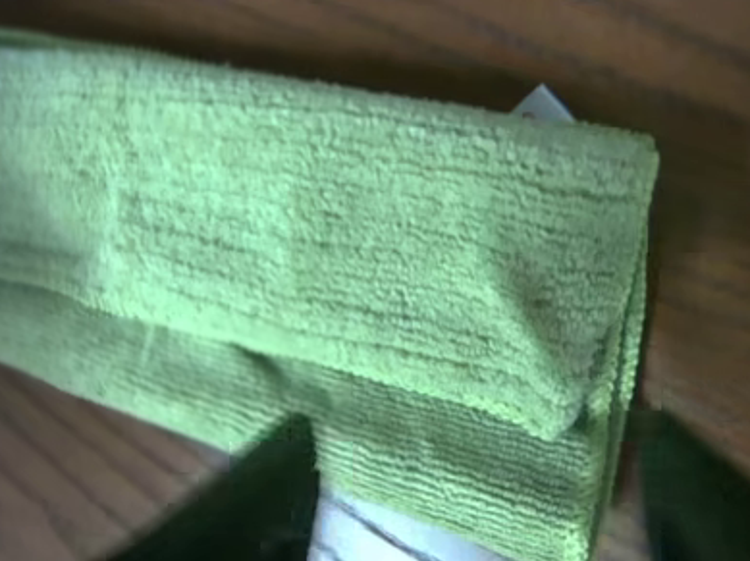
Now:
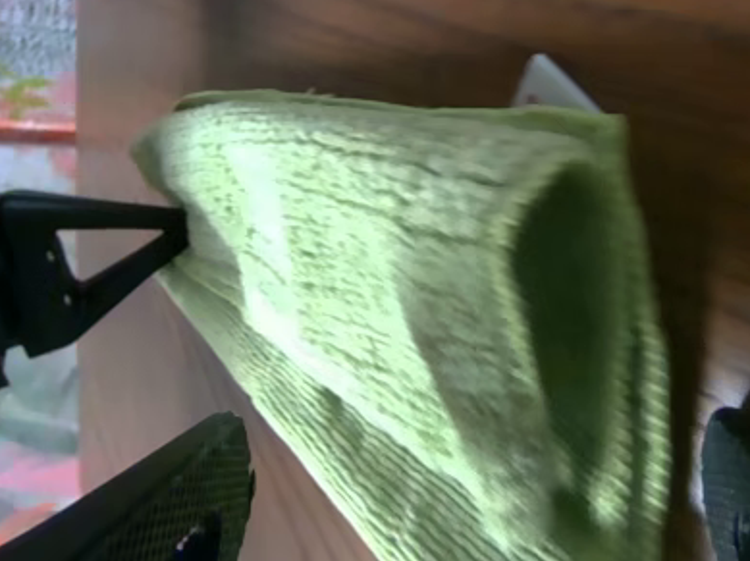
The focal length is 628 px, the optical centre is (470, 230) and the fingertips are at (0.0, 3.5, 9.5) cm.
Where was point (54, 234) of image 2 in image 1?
out of view
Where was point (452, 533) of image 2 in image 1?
[466, 447]
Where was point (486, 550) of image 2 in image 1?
[516, 450]
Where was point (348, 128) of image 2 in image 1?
[419, 108]
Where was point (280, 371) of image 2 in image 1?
[165, 353]
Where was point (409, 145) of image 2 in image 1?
[520, 131]
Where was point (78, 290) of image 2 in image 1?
out of view
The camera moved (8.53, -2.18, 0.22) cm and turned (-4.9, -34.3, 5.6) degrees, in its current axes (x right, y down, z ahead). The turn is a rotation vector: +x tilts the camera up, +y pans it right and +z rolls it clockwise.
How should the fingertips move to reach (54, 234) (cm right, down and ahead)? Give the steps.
Same point in image 1: out of view, so can't triangulate
Estimated depth ≈ 26.5 cm
Right of the camera = (x - centre x) × depth / focal length = (54 - 470) × 26.5 / 628 = -17.6 cm
Down from the camera = (y - centre y) × depth / focal length = (234 - 230) × 26.5 / 628 = 0.2 cm
From the fingertips = (right, down, depth) - fingertips = (-17.6, 0.2, 26.5) - (0.0, 3.5, 9.5) = (-17.6, -3.3, 17.0) cm
If I closed now, would that point be between the fingertips? no
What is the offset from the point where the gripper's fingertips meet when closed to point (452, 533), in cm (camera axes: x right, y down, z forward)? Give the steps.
Same point in image 1: (466, 447)
Lens distortion: small
Corrected for the turn = (466, 447) rotated by (4.9, 34.3, -5.6) degrees = (911, 404)
Shift in x = 911 - 452 = 459 px
Pixels from centre = 911 - 470 = 441 px
Depth = (focal length × move right - pixels from centre × move ahead) / shift = (628 × 8.53 - 441 × 0.22) / 459 = (5356.84 - 97.02) / 459 = 5259.82 / 459 = 11.5 cm
Right of the camera = (x - centre x) × depth / focal length = (452 - 470) × 11.5 / 628 = -0.3 cm
Down from the camera = (y - centre y) × depth / focal length = (533 - 230) × 11.5 / 628 = 5.5 cm
From the fingertips = (right, down, depth) - fingertips = (-0.3, 5.5, 11.5) - (0.0, 3.5, 9.5) = (-0.3, 2.0, 2.0) cm
If I closed now, would that point be between the fingertips? no
